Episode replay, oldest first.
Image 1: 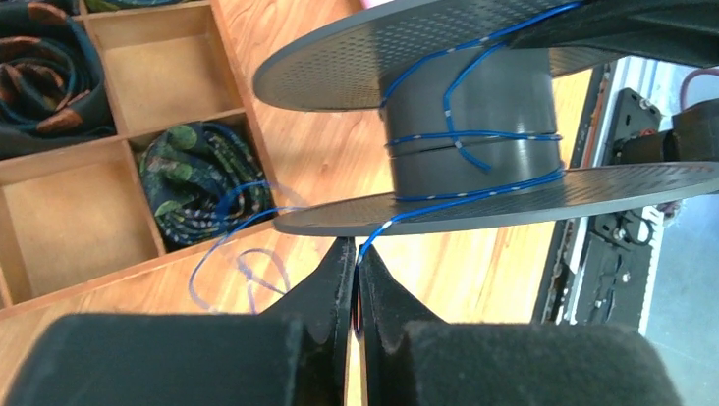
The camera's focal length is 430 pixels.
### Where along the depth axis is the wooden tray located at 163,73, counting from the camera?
13.0 in

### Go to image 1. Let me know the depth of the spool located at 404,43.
5.7 in

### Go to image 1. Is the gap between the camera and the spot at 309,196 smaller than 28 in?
yes

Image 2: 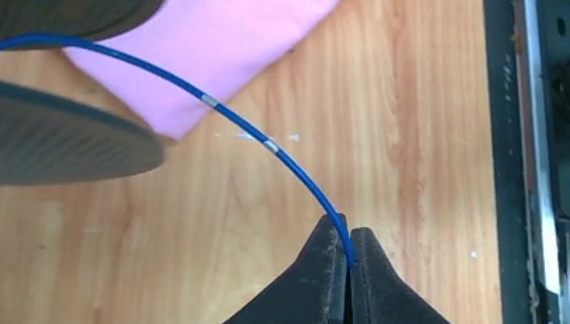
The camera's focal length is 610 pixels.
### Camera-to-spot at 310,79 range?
17.0 in

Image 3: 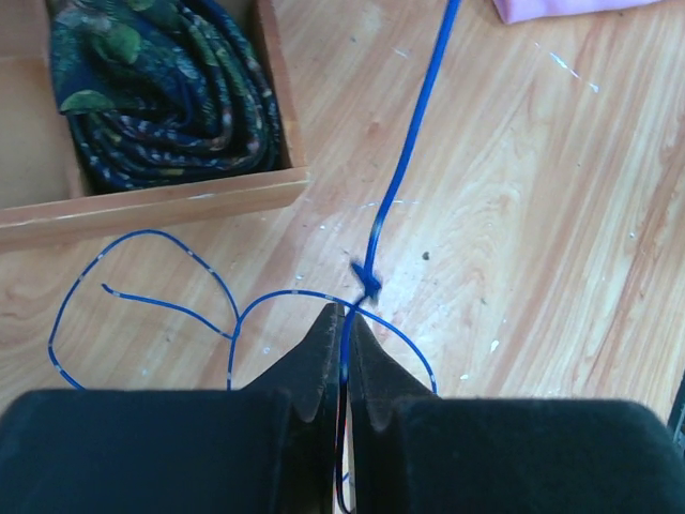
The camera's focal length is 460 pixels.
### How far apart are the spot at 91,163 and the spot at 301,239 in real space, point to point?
4.0 in

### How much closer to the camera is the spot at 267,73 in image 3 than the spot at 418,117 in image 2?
9.2 in

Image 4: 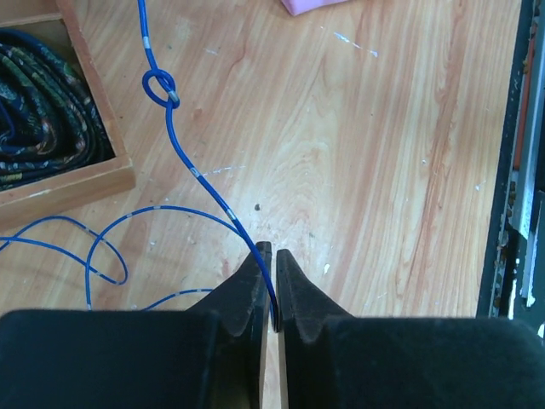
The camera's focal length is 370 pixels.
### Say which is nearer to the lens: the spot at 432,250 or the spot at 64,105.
the spot at 64,105

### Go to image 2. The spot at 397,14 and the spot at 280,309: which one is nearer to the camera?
the spot at 280,309

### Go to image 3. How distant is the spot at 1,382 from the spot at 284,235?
5.5 in

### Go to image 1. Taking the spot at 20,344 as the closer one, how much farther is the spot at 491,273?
5.8 in

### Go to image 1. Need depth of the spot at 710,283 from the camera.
21.7 in

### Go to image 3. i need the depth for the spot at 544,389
10.7 in

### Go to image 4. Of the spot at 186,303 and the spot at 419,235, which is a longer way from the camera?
the spot at 419,235

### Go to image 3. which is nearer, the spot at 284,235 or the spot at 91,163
the spot at 91,163

